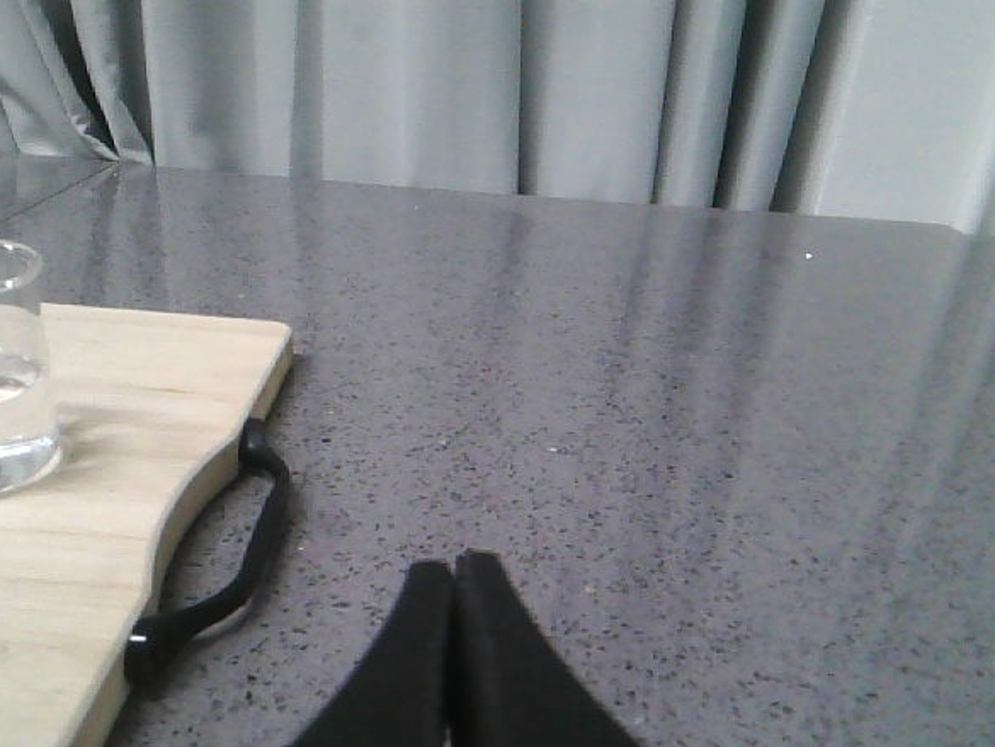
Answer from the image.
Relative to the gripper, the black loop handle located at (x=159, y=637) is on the left.
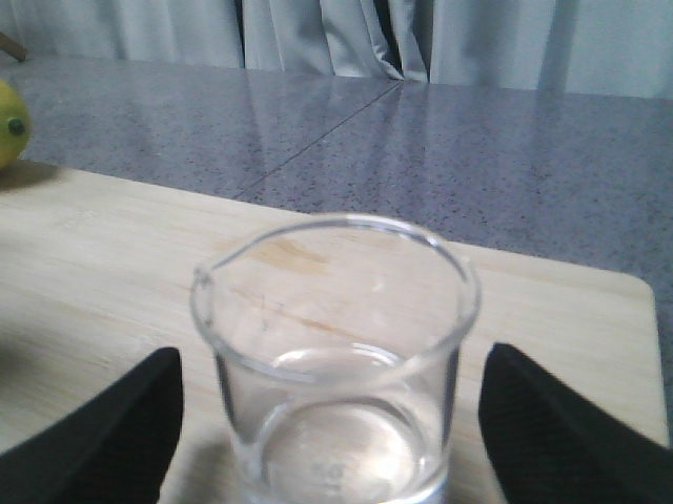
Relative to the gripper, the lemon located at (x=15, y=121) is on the left.
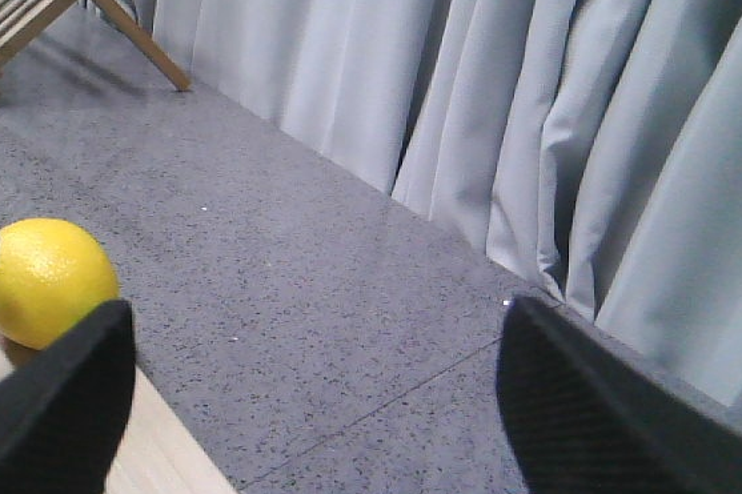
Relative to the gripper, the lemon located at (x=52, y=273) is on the left.
